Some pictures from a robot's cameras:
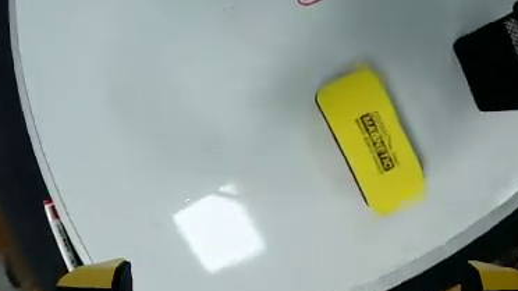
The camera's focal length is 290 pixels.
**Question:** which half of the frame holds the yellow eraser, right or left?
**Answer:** Right.

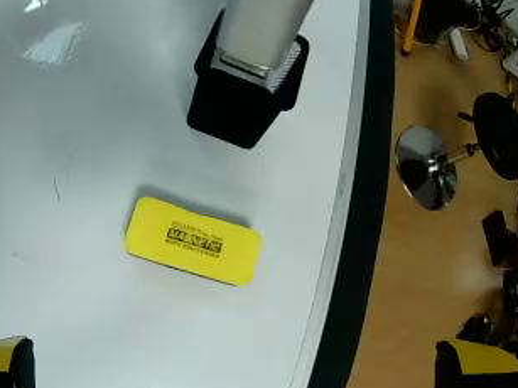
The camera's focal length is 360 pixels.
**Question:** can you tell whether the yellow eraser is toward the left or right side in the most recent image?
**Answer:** Left.

